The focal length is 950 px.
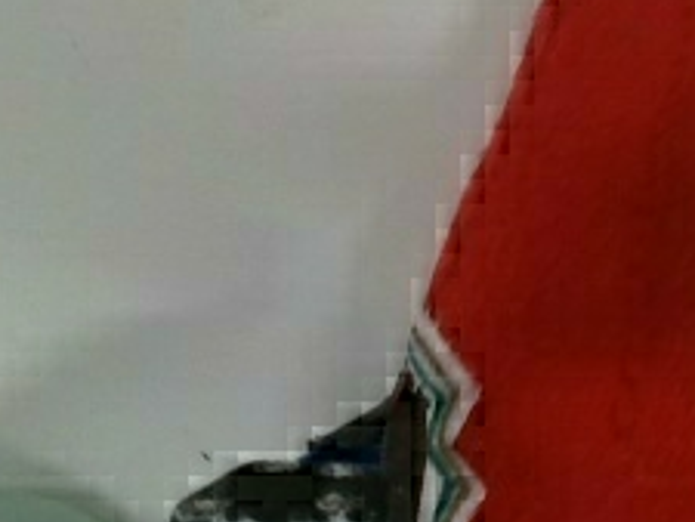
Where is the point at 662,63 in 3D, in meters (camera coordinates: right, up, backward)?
(0.063, 0.040, -0.186)

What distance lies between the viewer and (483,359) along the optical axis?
187 millimetres

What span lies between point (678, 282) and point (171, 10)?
11.8 cm

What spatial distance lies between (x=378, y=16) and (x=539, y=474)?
0.100 metres

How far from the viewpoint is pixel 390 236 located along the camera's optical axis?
0.641ft

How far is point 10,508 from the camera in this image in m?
0.197

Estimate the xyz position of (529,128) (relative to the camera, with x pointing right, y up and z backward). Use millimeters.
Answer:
(37, 27, -189)

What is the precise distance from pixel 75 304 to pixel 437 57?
0.089 meters

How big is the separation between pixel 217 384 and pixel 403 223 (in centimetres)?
4.9

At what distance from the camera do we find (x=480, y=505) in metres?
0.186

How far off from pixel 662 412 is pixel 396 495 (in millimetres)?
87

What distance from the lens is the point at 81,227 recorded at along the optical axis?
0.200 m

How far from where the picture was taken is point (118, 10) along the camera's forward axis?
0.670 feet

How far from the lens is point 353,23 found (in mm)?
201

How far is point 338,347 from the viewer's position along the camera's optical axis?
194 mm

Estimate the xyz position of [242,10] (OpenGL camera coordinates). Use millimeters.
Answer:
(-22, 52, -202)

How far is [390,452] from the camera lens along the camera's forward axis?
130 millimetres

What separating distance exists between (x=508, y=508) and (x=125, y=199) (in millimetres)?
98
